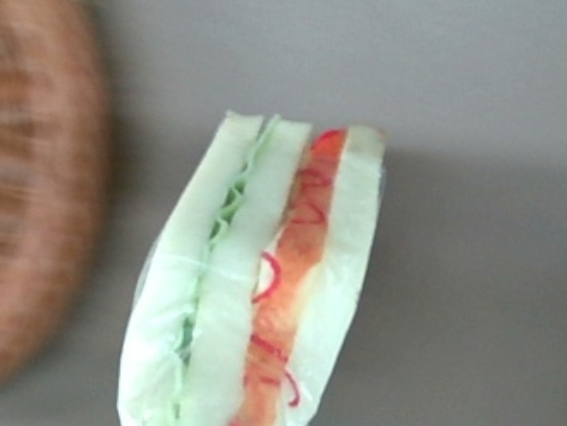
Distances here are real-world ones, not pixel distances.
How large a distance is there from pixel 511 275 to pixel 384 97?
0.099 metres

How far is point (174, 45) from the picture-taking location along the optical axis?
0.292 m

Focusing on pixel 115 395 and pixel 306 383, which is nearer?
pixel 306 383

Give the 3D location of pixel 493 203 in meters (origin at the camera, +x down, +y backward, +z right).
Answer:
(-0.004, -0.296, 0.092)

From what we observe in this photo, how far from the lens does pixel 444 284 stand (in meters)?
0.306

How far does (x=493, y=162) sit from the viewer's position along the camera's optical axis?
0.291m

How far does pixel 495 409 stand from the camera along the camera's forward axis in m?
0.318

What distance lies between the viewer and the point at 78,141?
0.253 metres

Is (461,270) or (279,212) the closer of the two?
(279,212)

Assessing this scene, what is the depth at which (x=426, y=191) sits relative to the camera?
29.7 centimetres

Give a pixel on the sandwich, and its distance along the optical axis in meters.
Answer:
[253, 335], 0.135 meters

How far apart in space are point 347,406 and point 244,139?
7.67 inches

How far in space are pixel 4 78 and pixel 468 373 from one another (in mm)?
250

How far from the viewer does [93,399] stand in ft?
1.112

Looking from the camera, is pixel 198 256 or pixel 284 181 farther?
pixel 284 181

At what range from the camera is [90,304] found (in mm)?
325

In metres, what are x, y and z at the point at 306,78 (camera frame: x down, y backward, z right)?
(-0.057, -0.291, 0.010)

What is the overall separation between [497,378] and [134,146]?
20.1cm
